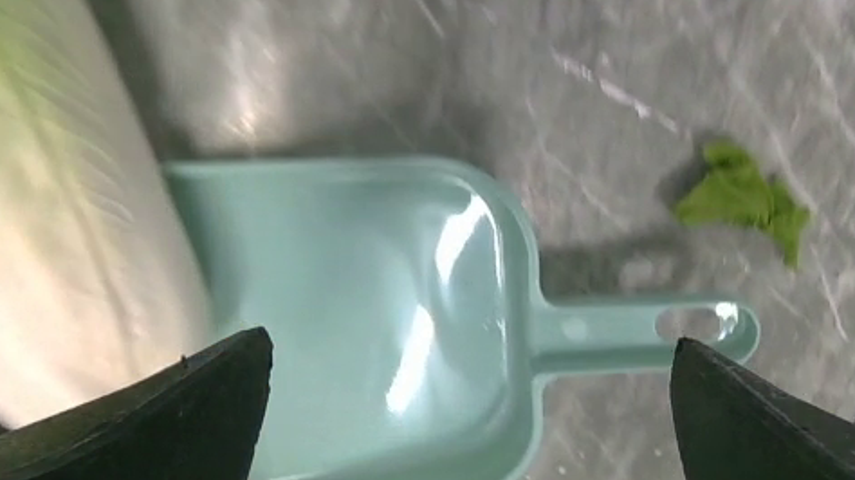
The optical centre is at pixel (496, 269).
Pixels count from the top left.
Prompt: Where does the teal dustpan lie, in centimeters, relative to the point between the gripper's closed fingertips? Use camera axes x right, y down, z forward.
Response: (-3.6, -1.6, 12.3)

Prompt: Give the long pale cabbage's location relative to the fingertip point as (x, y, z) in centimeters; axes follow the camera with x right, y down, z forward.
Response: (-11.2, -1.3, 4.2)

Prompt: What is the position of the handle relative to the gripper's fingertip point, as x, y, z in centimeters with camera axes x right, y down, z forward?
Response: (4.5, 0.7, 11.0)

